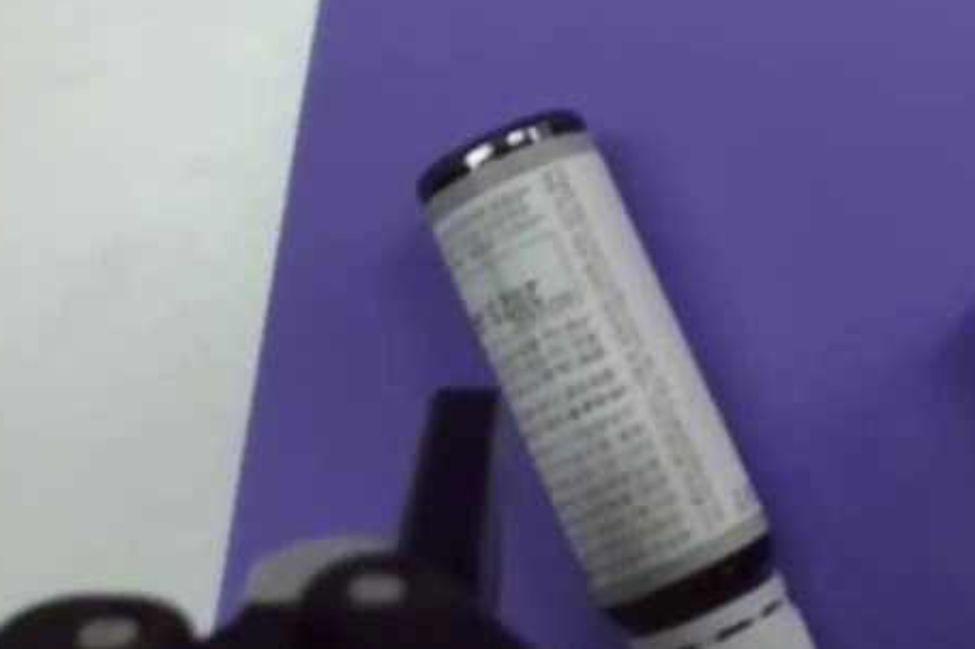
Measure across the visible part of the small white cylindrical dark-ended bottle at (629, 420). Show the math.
Physical size ≈ 2.3 cm
Edges: (535, 464), (703, 387)
Apparent size = √((703 - 535)² + (464 - 387)²) = 185 px
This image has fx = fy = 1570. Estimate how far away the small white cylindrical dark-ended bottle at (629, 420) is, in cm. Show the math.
Distance from the camera = focal length × physical size / apparent size = 1570 × 2.3 / 185 = 19.5 cm
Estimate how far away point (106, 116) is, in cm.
22.6
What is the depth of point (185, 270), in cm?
22.4
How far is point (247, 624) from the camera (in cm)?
12.2
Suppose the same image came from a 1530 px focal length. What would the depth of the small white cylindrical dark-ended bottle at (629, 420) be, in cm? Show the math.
Distance from the camera = focal length × physical size / apparent size = 1530 × 2.3 / 185 = 19.0 cm
